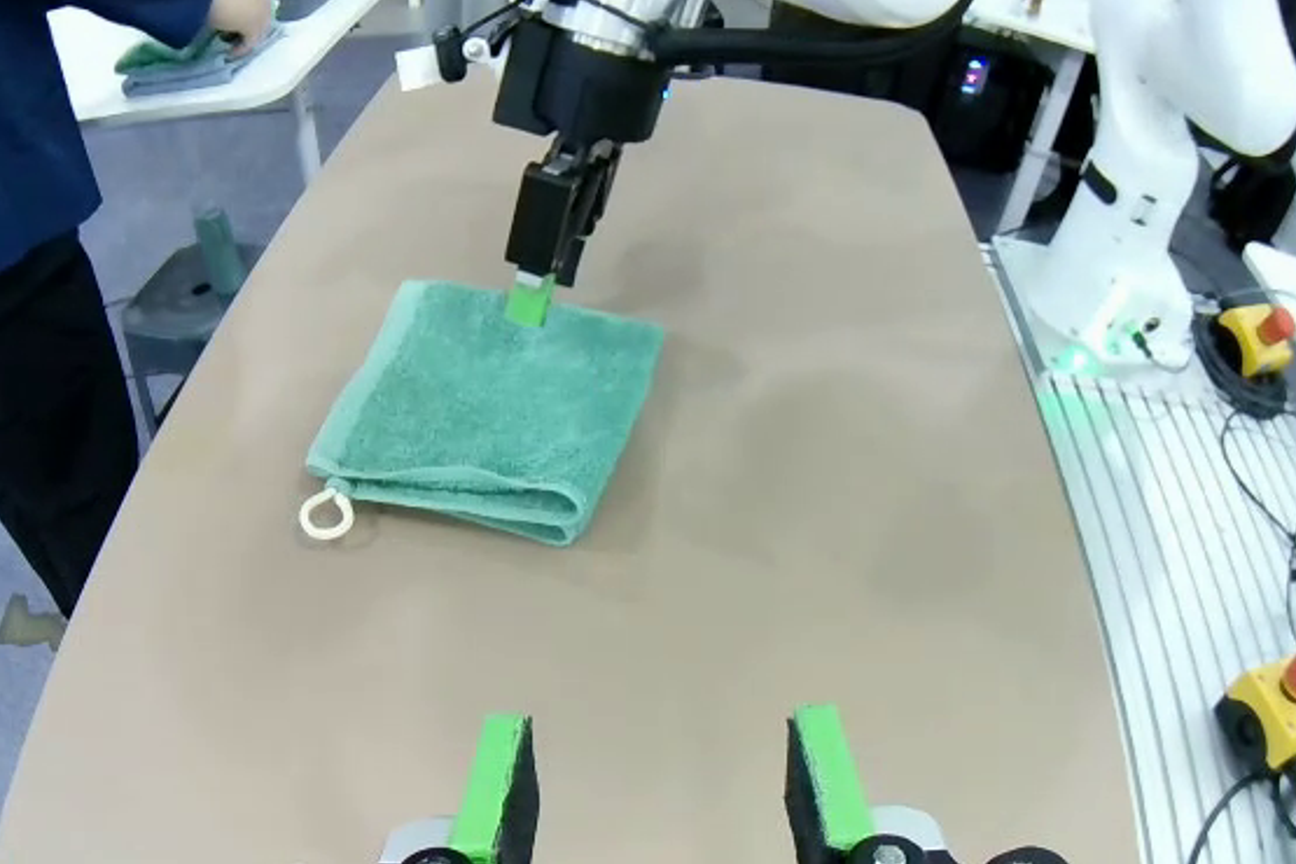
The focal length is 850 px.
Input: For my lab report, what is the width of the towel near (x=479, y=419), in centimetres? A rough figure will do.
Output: About 17 centimetres.
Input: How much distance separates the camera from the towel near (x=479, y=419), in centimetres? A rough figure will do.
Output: About 51 centimetres.
